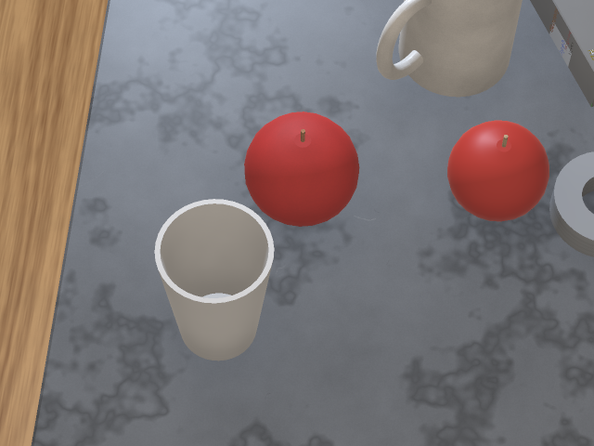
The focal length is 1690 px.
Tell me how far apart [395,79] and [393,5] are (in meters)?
0.085

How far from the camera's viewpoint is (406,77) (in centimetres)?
109.8

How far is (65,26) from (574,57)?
1.014m

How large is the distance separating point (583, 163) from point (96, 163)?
304mm

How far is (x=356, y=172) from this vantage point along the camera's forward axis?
1.013 metres

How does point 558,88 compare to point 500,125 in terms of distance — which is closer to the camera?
point 500,125

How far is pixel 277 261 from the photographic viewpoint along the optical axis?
102.8 cm

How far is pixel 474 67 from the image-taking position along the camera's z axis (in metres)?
1.064

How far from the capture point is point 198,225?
0.954 meters

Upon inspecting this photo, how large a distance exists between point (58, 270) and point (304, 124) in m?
0.869

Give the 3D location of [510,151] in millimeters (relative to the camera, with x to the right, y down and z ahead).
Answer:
(127, -42, 1003)

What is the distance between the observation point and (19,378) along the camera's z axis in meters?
1.759

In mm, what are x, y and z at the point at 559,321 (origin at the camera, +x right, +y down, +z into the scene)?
(157, 59, 1010)

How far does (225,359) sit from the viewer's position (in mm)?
992

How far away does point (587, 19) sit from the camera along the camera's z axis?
108.5 cm

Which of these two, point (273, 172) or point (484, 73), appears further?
point (484, 73)

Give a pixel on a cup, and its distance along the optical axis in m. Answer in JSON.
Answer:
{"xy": [215, 268], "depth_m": 0.991}

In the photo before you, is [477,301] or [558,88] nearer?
[477,301]
